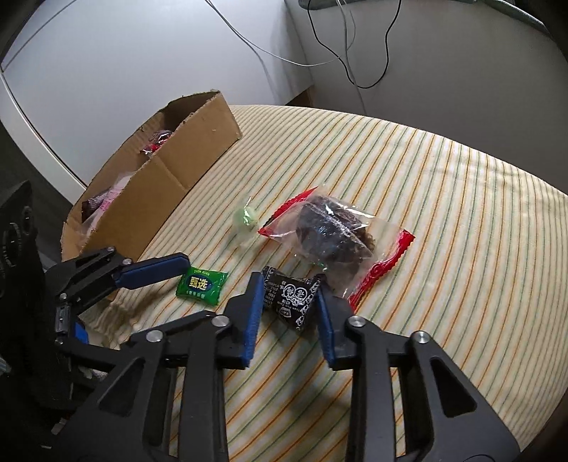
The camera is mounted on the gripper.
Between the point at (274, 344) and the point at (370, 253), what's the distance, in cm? 7.5 centimeters
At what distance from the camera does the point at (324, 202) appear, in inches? 4.9 inches
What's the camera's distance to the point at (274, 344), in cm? 11.4 centimeters
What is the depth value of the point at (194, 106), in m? 0.259 meters
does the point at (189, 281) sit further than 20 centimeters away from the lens no
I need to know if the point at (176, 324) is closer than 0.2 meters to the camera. yes
